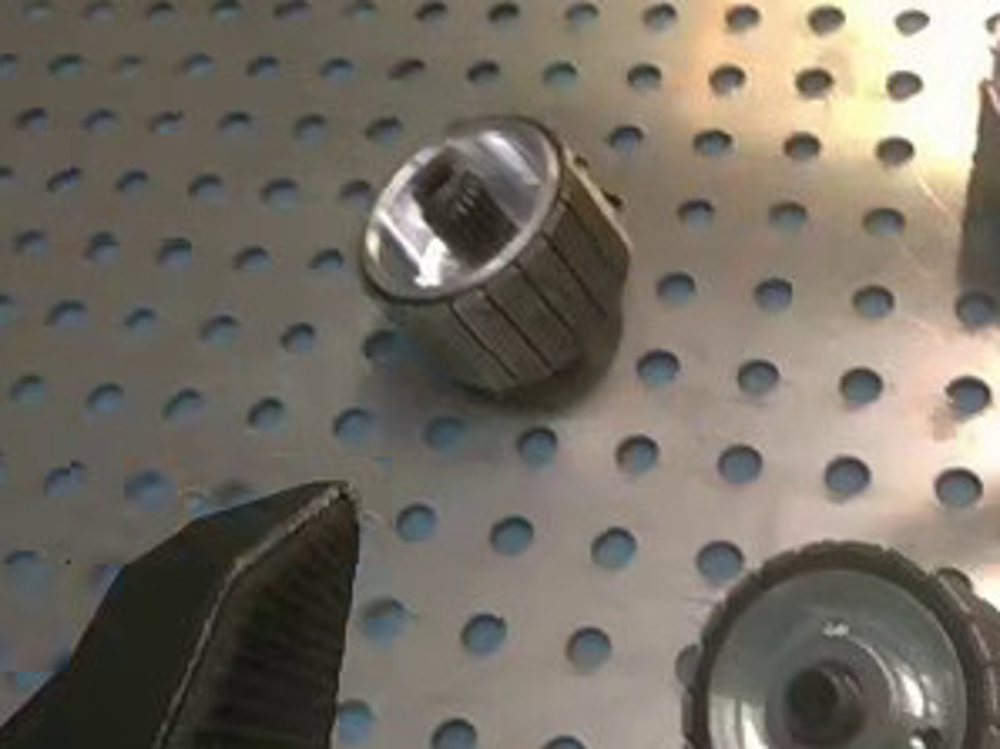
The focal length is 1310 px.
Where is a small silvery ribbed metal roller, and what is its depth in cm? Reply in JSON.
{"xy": [491, 243], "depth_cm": 19.2}
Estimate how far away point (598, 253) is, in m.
0.191
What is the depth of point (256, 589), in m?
0.081
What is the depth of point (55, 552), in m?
0.202
